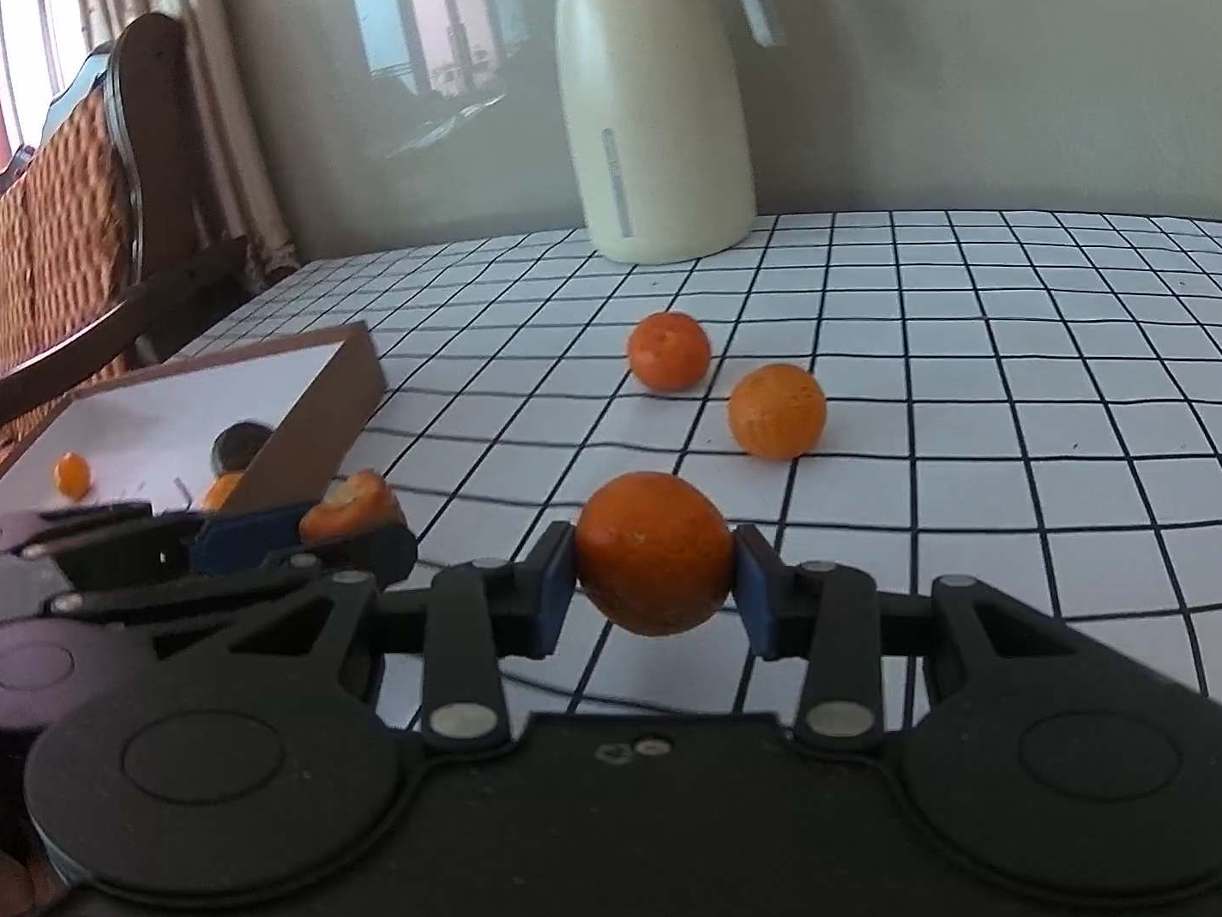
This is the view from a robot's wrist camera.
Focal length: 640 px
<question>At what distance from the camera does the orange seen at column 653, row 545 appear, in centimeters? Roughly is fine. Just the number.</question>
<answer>12</answer>
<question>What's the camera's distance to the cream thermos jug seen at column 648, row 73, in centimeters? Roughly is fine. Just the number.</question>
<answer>39</answer>
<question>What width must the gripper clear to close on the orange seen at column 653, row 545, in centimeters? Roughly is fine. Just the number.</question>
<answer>3</answer>
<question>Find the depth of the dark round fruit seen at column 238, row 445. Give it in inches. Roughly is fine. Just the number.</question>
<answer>11</answer>
